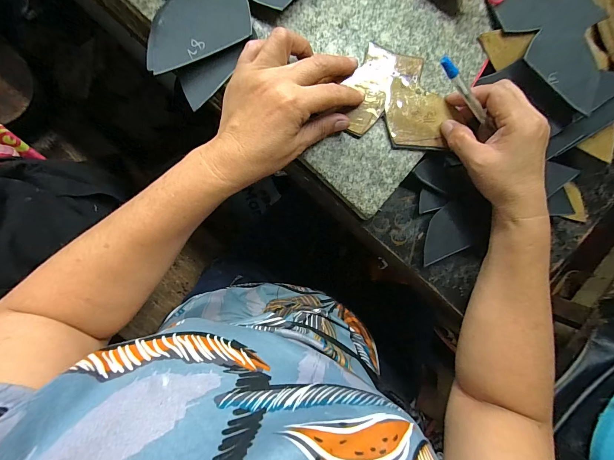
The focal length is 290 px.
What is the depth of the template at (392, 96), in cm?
28.6
